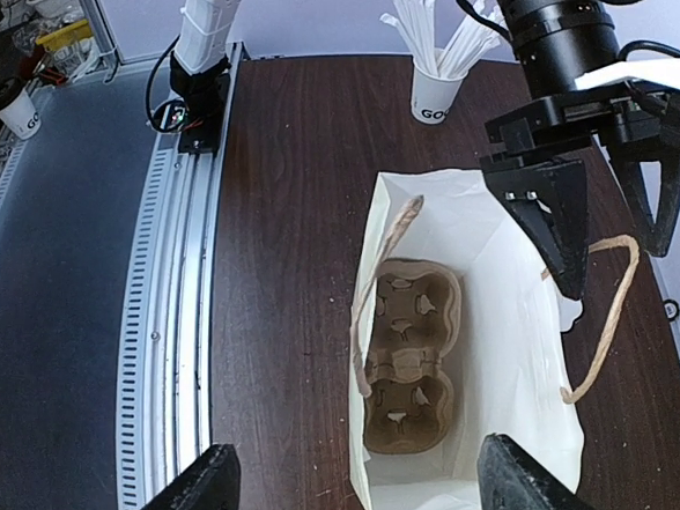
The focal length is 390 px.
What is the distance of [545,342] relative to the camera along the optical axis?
0.748ft

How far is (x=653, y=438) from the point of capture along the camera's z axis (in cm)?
39.9

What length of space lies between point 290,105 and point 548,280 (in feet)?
1.79

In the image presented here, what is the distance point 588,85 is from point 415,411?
380mm

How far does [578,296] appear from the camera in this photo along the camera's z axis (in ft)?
0.58

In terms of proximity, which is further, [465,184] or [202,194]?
[202,194]

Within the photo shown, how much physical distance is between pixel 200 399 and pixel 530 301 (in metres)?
0.38

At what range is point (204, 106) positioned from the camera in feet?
1.96

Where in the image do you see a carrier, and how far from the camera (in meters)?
(408, 360), 0.395 meters

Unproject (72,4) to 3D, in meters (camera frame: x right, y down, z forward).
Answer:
(-0.650, -0.597, 0.655)

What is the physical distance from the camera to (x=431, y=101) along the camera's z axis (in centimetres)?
59.0

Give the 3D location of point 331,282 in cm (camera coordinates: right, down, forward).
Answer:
(-1.1, 3.6, 50.3)

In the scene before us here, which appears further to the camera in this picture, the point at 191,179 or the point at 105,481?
the point at 191,179

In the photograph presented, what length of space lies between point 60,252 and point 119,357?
212 mm

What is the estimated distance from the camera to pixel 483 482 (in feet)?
0.29

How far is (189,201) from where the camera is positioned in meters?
0.55

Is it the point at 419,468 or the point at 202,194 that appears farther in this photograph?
the point at 202,194

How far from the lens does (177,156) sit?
1.938 ft
